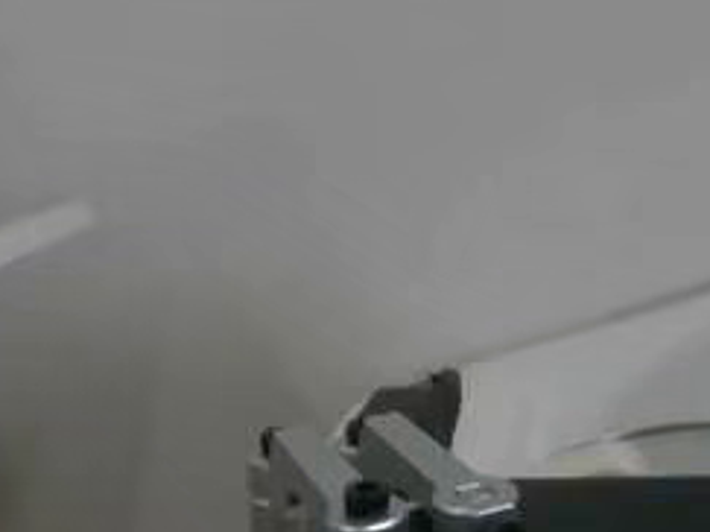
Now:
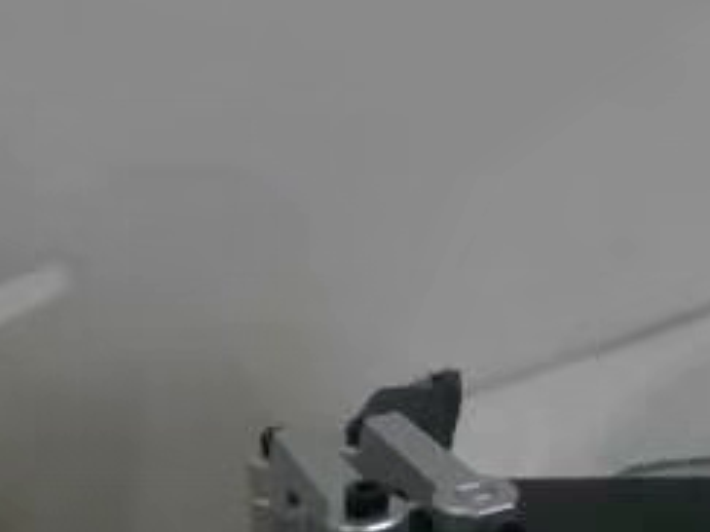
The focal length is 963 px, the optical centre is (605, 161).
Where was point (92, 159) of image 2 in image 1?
[118, 105]
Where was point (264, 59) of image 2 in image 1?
[293, 13]
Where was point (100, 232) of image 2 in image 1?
[124, 179]
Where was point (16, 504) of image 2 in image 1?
[30, 445]
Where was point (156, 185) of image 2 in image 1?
[181, 135]
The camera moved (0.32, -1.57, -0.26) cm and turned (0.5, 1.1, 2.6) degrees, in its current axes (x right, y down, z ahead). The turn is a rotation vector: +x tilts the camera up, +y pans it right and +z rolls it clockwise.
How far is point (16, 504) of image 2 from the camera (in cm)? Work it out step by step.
In image 1: (30, 445)
Lens distortion: too large to triangulate
Depth by eye ≈ 74.9 cm
